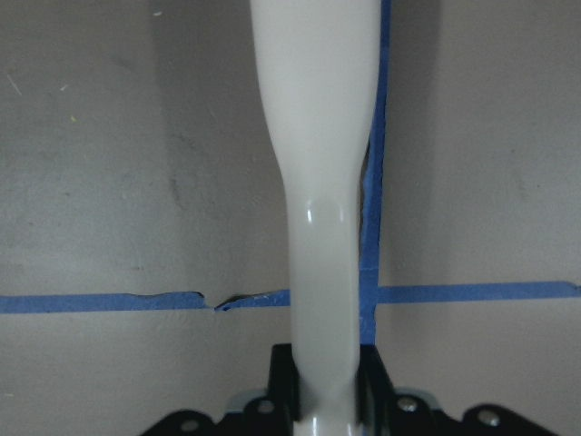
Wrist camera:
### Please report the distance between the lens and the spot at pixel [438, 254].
Somewhere near 21.1 centimetres.

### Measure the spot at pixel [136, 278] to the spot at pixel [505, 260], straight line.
It's about 18.6 centimetres.

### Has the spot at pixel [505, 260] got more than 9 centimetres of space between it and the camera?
yes

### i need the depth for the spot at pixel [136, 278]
21.2 centimetres, roughly.

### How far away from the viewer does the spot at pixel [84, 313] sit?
It's about 21.8 centimetres away.

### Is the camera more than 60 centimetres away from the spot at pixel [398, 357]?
no

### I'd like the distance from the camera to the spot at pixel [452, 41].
17.8 centimetres.

